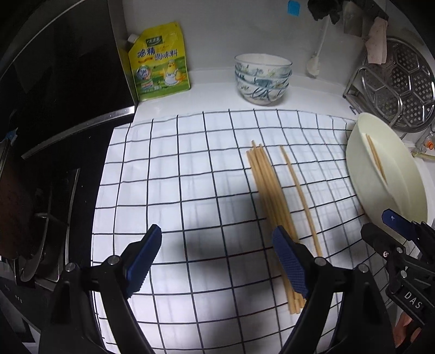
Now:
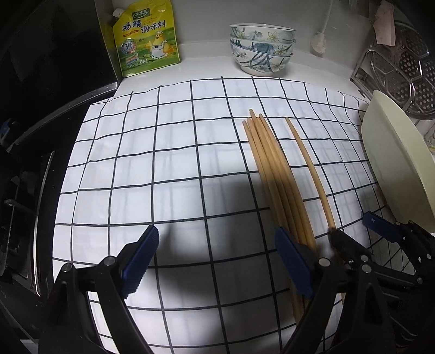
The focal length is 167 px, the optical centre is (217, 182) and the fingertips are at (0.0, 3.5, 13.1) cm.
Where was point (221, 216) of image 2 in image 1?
[232, 224]
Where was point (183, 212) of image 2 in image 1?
[205, 222]
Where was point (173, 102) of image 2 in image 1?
[190, 133]
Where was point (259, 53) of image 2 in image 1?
[260, 87]
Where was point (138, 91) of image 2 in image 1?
[158, 120]
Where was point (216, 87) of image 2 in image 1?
[225, 119]
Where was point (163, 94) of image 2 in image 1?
[181, 125]
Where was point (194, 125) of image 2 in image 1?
[209, 155]
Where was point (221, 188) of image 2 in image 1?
[232, 204]
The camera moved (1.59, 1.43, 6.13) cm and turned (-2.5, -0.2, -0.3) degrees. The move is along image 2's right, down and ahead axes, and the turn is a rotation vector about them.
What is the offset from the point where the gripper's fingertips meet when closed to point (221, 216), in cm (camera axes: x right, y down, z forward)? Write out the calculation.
In image 1: (232, 224)
Lens distortion: too large to triangulate
Depth by eye ≈ 14.1 cm
Right of the camera = (x - centre x) * depth / focal length = (221 - 217) * 14.1 / 167 = 0.3 cm
Down from the camera = (y - centre y) * depth / focal length = (216 - 182) * 14.1 / 167 = 2.9 cm
From the fingertips = (right, down, depth) - fingertips = (0.3, 2.9, 14.1) - (0.0, 3.5, 13.1) = (0.3, -0.6, 1.0) cm
Would the fingertips close on that exact spot? maybe
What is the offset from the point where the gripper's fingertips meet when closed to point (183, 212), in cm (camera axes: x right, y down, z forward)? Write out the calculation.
In image 1: (205, 222)
Lens distortion: small
Without the rotation = (205, 222) rotated by (2.5, 0.2, 0.3) degrees = (206, 214)
Disparity in x = 206 - 183 = 23 px
Pixels from centre = 206 - 217 = -11 px
Depth = (focal length * move right - pixels from centre * move ahead) / disparity = (167 * 1.59 - (-11) * 6.13) / 23 = (265.53 - (-67.43)) / 23 = 332.96 / 23 = 14.5 cm
Right of the camera = (x - centre x) * depth / focal length = (183 - 217) * 14.5 / 167 = -3.0 cm
Down from the camera = (y - centre y) * depth / focal length = (212 - 182) * 14.5 / 167 = 2.6 cm
From the fingertips = (right, down, depth) - fingertips = (-3.0, 2.6, 14.5) - (0.0, 3.5, 13.1) = (-3.0, -0.9, 1.4) cm
Would the fingertips close on that exact spot? no
